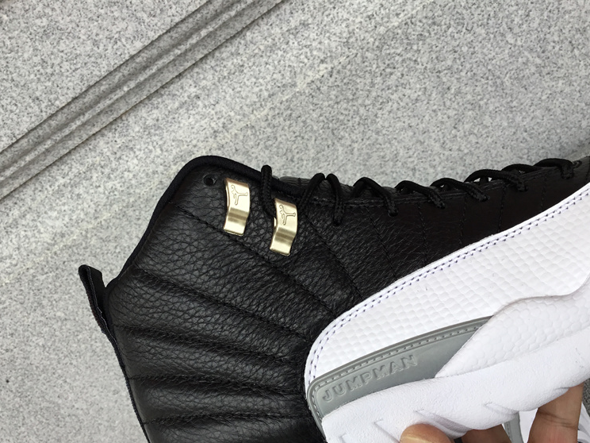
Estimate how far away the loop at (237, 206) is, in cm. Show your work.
Opposite edges: (238, 181), (236, 234)
True size ≈ 2.4 cm
Apparent size = √((238 − 236)² + (234 − 181)²) = 53 px
Focal length ≈ 640 px
Depth = focal length × true size / apparent size = 640 × 2.4 / 53 = 29.0 cm
